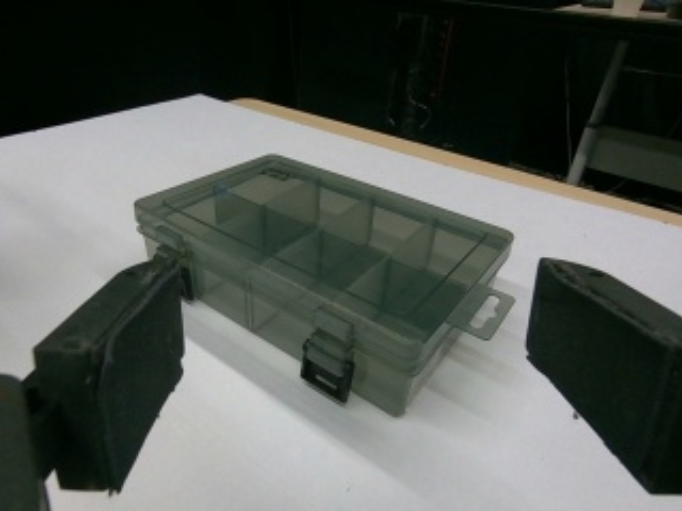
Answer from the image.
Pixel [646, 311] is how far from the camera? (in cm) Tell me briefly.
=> Close to 7.7 centimetres.
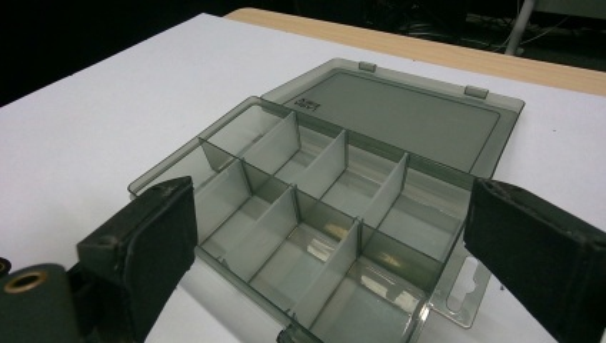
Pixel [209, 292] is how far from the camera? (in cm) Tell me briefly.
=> Close to 19.8 centimetres.
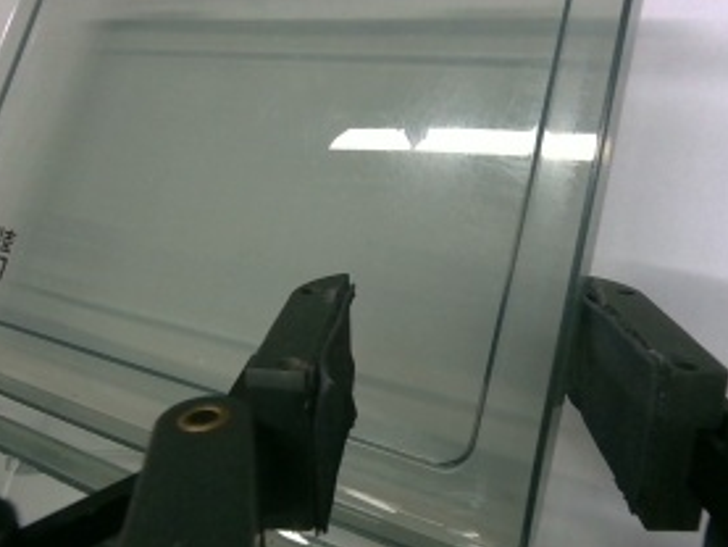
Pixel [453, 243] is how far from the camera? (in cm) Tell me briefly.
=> Close to 12.1 centimetres.
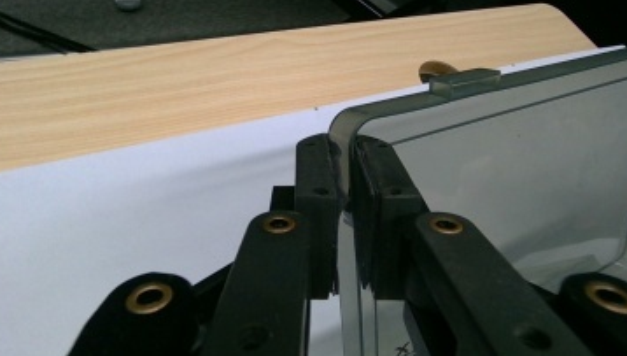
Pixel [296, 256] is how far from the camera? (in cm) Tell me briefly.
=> Close to 6.6 centimetres.
